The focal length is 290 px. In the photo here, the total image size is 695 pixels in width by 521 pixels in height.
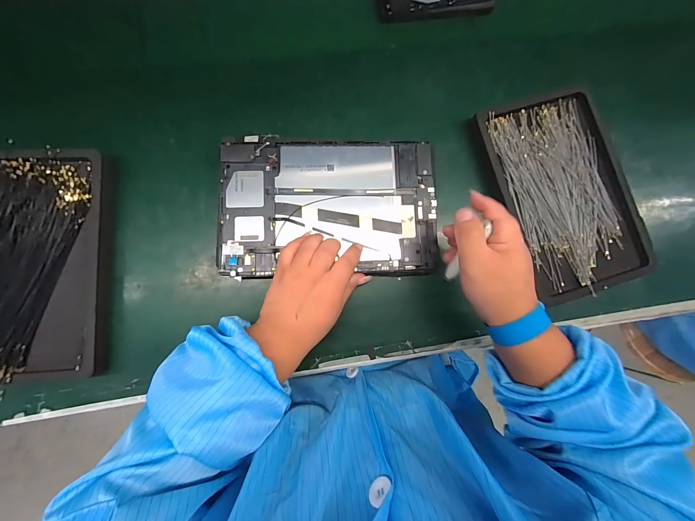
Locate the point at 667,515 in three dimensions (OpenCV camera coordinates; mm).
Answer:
(201, 160, 183)

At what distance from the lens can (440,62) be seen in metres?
0.385

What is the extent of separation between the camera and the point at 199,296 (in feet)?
1.096

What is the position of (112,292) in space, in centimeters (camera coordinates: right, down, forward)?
(-26.9, 3.7, 33.3)

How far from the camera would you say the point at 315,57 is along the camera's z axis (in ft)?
1.227

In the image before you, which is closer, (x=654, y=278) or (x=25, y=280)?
(x=25, y=280)

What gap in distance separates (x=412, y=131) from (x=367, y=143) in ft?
0.237

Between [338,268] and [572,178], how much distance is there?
0.318 metres

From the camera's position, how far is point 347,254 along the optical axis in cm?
30.0

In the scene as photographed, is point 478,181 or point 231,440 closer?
point 231,440

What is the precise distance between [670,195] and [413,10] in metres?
0.424

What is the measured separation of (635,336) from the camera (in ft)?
2.327

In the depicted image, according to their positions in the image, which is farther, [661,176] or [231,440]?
[661,176]

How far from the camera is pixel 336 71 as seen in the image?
1.225ft

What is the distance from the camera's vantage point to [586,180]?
1.197ft

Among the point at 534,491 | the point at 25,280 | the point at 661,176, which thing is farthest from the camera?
the point at 661,176

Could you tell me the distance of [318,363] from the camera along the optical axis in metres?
0.340

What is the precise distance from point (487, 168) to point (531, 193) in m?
0.062

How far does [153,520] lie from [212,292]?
7.98 inches

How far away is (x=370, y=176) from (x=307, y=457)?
0.287 m

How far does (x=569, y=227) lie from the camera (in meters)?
0.358

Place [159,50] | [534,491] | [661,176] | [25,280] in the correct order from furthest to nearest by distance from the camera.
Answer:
[661,176]
[159,50]
[25,280]
[534,491]

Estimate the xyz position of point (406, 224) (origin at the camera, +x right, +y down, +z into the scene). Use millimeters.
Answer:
(67, -41, 334)
